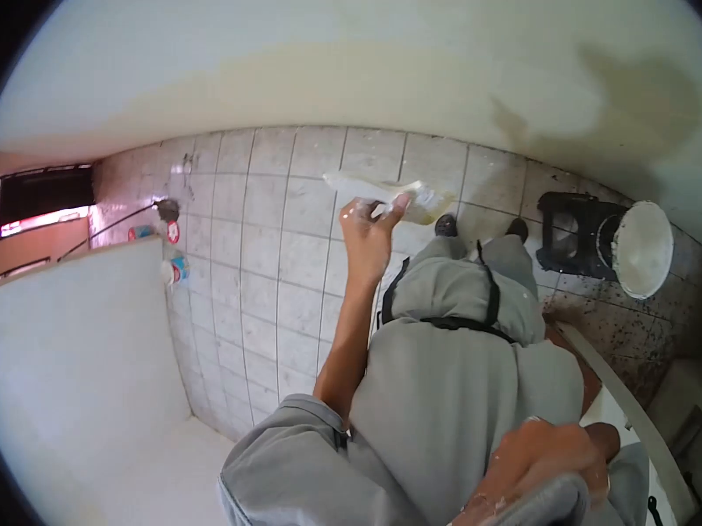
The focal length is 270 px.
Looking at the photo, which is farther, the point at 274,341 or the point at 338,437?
the point at 274,341

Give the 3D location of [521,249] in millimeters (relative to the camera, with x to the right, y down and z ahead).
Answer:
(491, -45, 664)

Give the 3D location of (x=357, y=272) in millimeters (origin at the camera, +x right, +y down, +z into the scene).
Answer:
(8, 11, 298)

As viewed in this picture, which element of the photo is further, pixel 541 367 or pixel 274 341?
pixel 274 341

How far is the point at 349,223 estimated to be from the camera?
293 millimetres

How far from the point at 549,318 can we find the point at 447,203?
1219 millimetres

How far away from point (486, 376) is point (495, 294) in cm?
18.9

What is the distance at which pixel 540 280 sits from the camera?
3.560 ft

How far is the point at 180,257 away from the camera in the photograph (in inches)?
71.93

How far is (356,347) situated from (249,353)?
5.853 ft

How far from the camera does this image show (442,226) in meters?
1.174

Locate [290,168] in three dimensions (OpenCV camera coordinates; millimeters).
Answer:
(-341, -520, 1404)

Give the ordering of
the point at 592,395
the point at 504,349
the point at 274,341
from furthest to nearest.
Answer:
the point at 274,341
the point at 592,395
the point at 504,349

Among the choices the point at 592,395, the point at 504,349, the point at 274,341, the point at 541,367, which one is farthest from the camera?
the point at 274,341

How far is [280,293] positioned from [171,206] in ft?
3.961

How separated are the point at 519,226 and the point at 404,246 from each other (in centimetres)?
57.5

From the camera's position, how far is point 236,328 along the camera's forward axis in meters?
1.808

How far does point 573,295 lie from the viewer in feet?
3.381

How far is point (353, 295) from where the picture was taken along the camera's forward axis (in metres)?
0.305

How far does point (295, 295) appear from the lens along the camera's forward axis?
157.3 cm

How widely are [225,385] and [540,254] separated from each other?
2574mm

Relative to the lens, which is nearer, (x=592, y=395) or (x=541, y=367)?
(x=541, y=367)

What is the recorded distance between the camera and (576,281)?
102.4cm
